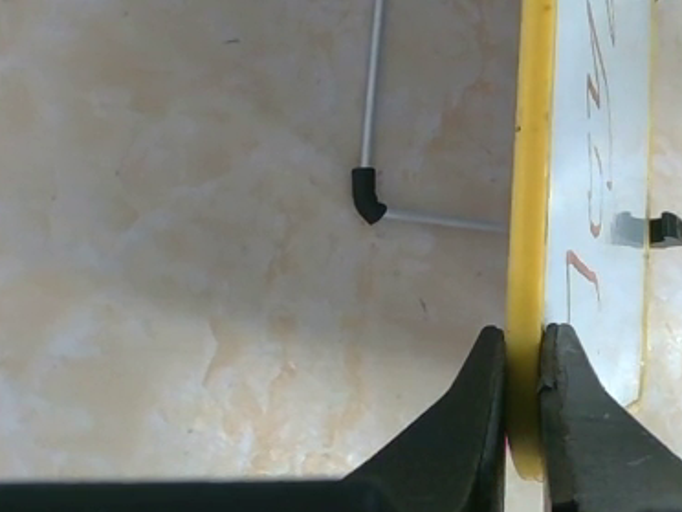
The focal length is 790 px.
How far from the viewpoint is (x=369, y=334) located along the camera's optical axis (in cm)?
36.8

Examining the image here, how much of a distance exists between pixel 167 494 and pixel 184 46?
333 mm

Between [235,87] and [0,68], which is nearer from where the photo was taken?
[0,68]

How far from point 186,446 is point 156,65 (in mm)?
155

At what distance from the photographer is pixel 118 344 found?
0.337 metres

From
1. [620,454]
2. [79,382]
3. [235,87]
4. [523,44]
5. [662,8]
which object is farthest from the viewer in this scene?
[662,8]

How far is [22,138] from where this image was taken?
1.092 feet

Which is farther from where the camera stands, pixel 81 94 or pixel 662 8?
pixel 662 8

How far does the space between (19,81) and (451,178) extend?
7.21 inches

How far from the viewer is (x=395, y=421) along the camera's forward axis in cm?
36.9

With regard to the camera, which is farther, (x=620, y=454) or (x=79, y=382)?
(x=79, y=382)

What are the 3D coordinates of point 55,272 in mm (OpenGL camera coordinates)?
(-104, -6, -333)

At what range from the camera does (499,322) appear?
0.388 meters

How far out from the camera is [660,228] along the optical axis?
38.0cm

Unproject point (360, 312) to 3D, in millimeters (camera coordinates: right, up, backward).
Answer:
(10, -26, -368)

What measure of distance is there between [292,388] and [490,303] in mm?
103

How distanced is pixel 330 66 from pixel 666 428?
0.263m

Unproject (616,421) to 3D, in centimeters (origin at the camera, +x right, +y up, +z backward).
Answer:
(3.3, -2.0, -9.2)

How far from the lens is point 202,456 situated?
34.3 centimetres

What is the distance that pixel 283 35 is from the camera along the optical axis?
0.365 metres

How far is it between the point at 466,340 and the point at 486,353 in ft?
0.862

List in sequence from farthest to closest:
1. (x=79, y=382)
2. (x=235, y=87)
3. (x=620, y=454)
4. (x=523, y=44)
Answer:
(x=235, y=87)
(x=79, y=382)
(x=523, y=44)
(x=620, y=454)

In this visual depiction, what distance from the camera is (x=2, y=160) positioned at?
33.0 centimetres
